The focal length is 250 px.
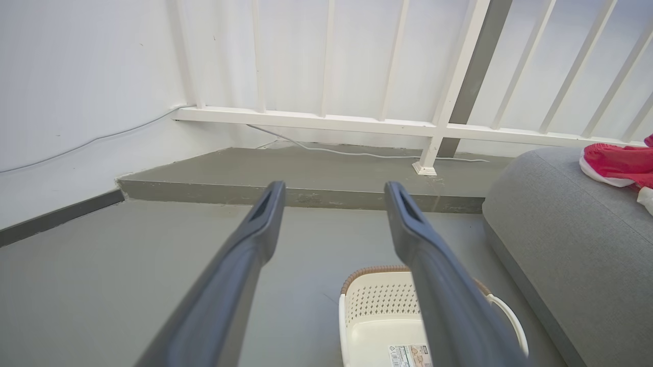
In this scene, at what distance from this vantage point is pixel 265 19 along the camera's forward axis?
0.853 metres

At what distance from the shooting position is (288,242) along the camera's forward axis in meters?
0.704

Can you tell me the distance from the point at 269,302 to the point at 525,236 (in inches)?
23.59

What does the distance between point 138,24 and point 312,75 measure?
22.11 inches

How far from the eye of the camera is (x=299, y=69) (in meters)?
0.959

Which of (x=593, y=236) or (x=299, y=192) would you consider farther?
(x=299, y=192)

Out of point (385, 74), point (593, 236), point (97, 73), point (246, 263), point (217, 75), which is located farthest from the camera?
point (385, 74)

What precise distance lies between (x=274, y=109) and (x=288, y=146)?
0.167m

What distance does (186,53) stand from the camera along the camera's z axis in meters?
0.689

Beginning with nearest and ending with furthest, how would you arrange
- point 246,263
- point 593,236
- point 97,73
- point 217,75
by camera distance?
1. point 246,263
2. point 593,236
3. point 97,73
4. point 217,75

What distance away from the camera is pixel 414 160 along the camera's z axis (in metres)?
1.008

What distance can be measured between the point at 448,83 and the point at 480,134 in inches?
8.84

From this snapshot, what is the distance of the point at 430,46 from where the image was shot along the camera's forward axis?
3.047ft

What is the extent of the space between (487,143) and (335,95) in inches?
27.86

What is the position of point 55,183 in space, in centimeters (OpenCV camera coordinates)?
(-72.9, 2.4, 62.9)

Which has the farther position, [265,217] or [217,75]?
[217,75]

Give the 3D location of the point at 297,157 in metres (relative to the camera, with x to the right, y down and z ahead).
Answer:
(-0.111, -0.064, 0.945)

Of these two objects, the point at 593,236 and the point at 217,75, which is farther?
the point at 217,75

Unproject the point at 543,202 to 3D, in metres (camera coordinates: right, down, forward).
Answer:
(0.464, 0.061, 0.518)

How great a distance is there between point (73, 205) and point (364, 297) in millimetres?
844

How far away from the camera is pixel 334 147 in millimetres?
1043

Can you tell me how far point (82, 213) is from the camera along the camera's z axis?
707 millimetres

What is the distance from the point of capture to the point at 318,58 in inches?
37.02
